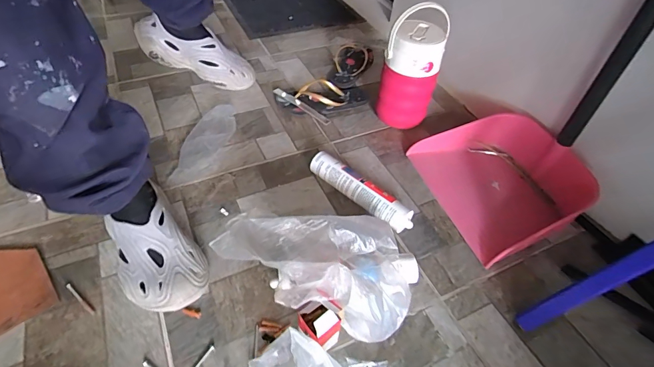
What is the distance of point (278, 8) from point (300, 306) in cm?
114.3

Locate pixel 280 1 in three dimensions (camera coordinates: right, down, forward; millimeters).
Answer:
(-171, -662, 1357)

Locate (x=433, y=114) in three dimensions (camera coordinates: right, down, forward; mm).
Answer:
(282, -183, 983)

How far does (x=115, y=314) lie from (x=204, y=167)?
1.026ft

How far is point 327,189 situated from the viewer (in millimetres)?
746

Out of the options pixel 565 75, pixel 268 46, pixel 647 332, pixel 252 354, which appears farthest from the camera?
pixel 268 46

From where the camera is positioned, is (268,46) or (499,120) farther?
(268,46)

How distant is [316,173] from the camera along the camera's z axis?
754mm

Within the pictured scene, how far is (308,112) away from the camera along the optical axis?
90.4 centimetres

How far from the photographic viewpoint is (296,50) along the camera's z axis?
112.5cm

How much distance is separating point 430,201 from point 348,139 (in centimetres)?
23.5

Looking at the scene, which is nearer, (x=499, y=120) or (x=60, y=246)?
(x=60, y=246)

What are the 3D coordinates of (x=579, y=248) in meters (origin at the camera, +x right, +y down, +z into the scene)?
(0.490, 0.126, 0.723)

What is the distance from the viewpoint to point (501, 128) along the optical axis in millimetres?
869

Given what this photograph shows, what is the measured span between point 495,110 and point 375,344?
0.65 metres

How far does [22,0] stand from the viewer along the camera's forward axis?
1.020 ft

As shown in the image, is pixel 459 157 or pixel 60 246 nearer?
pixel 60 246

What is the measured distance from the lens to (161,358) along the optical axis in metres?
0.52

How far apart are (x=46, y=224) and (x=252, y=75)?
1.815ft

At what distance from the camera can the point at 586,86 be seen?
66.6cm

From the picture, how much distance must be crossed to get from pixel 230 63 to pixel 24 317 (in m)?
0.65

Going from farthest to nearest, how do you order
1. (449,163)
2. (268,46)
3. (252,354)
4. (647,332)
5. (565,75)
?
(268,46), (449,163), (565,75), (647,332), (252,354)

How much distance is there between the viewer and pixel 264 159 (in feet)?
2.62
